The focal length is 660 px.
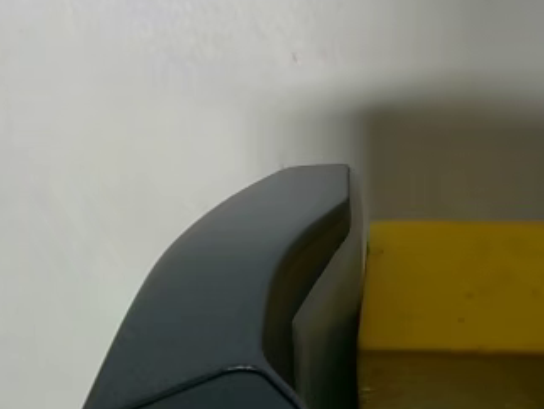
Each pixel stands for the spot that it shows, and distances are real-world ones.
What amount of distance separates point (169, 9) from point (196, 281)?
0.083 m

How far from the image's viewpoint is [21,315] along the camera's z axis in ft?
0.683

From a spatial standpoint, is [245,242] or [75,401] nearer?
[245,242]

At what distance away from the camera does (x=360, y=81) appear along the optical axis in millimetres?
155

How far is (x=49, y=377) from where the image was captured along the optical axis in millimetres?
222

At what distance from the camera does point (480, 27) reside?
0.145 m

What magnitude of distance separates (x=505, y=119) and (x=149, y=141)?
0.088m

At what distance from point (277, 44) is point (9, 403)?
160 mm

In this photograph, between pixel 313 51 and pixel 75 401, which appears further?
pixel 75 401

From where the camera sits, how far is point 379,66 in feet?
0.502

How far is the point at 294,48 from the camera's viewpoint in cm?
15.3

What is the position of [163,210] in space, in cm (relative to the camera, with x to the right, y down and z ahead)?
(-2.9, 0.2, 18.1)

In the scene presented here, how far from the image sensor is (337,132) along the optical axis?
163mm

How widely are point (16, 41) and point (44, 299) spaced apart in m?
0.079

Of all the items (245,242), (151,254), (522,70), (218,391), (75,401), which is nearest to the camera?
(218,391)

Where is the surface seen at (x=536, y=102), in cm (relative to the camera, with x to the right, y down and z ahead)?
(6.2, -2.4, 15.2)

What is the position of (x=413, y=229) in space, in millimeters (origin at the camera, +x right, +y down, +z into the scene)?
(27, 5, 124)

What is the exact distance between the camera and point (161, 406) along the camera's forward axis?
0.238 ft

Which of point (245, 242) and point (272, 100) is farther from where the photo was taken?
point (272, 100)

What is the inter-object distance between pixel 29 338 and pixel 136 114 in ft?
0.297

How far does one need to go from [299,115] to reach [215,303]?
0.085 m

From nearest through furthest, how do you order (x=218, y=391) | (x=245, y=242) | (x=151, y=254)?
(x=218, y=391), (x=245, y=242), (x=151, y=254)

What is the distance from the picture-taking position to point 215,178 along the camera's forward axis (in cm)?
17.4
